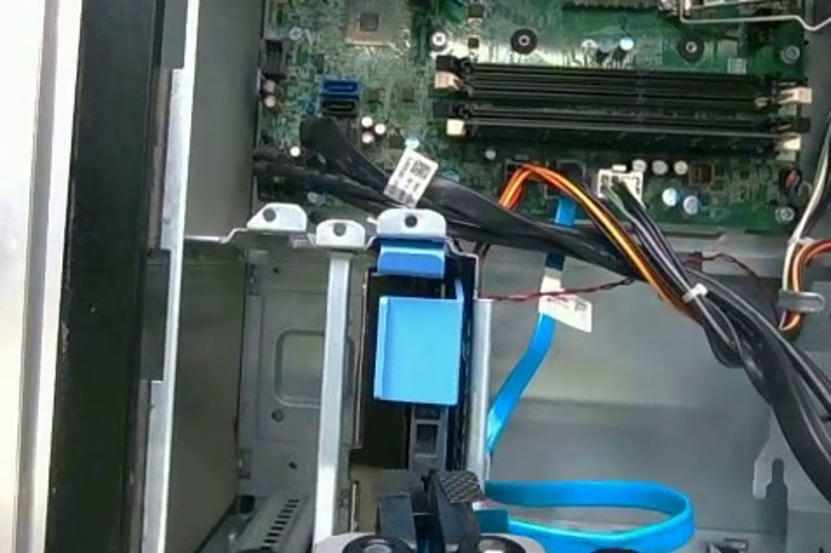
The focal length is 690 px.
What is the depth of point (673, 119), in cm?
30.1
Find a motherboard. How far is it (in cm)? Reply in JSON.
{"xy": [590, 6], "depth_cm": 31.2}
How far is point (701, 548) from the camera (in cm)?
31.2
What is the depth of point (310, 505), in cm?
31.3
